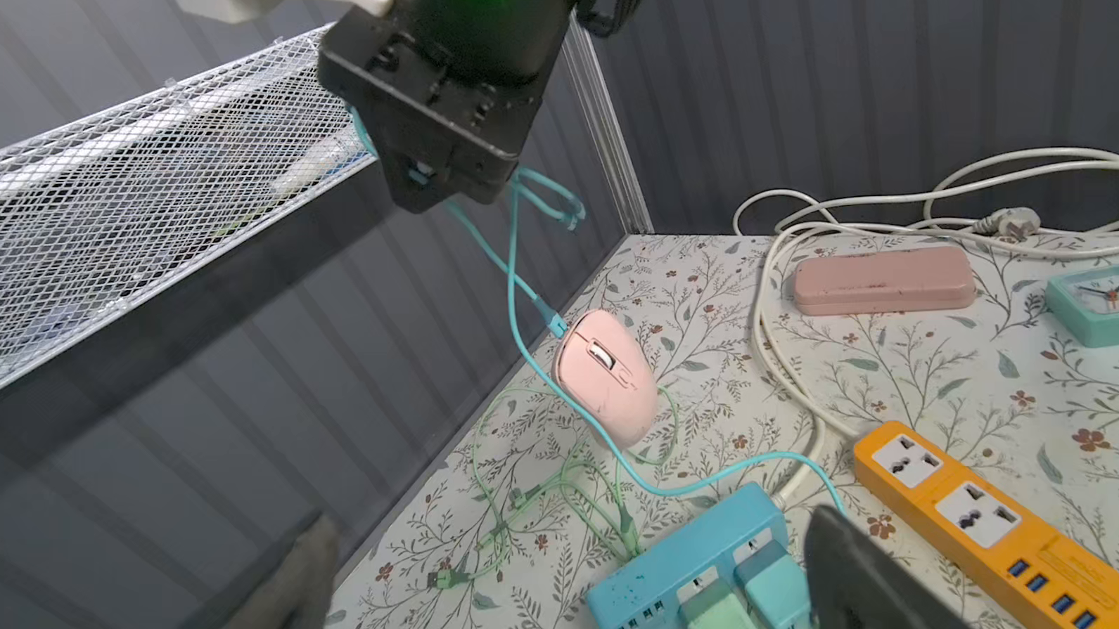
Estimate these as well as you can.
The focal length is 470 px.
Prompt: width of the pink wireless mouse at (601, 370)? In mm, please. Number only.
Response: 54

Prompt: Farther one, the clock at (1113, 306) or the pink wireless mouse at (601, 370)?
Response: clock

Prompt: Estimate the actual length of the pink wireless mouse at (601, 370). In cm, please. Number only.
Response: 8

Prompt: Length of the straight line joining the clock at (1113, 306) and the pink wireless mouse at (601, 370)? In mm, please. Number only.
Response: 447

